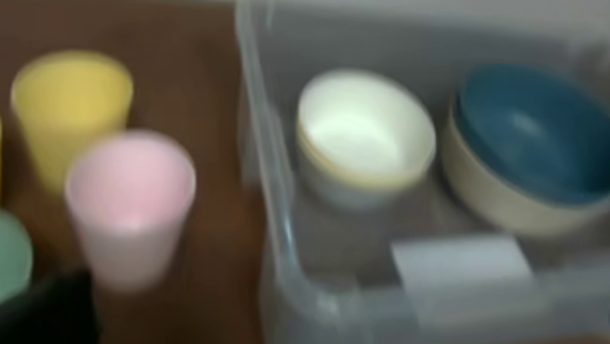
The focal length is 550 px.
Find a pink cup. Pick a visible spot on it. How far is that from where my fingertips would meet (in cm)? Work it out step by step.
Where the fingertips would meet: at (338, 291), depth ≈ 9.5 cm
Pink cup: at (129, 183), depth ≈ 37.4 cm
Forward = object depth - fingertip depth = 37.4 - 9.5 = 27.9 cm
Right of the fingertips ≈ -14.6 cm
Down from the fingertips ≈ 2.5 cm
Distance = sqrt(forward^2 + right^2 + down^2) = sqrt(27.9^2 + (-14.6)^2 + 2.5^2) = 31.6 cm
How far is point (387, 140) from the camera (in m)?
0.489
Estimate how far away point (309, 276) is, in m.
0.414
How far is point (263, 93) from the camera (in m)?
0.354
